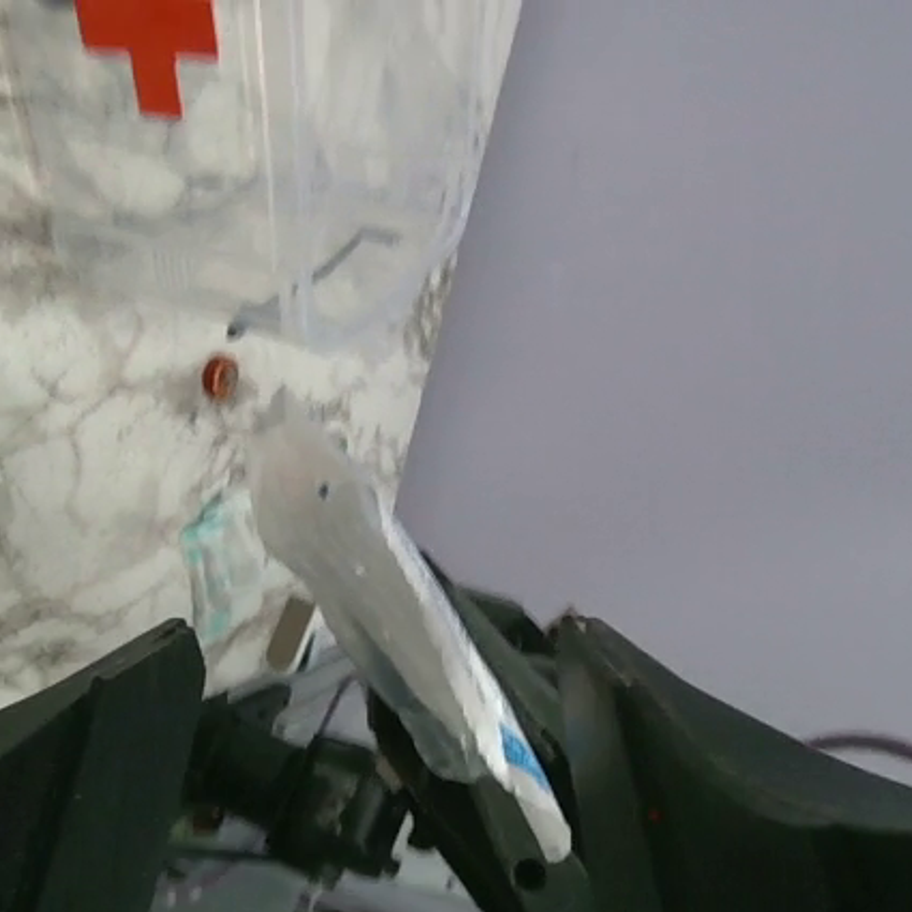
the red cross camera range = 26.5 cm.
left or right the red cross = Left.
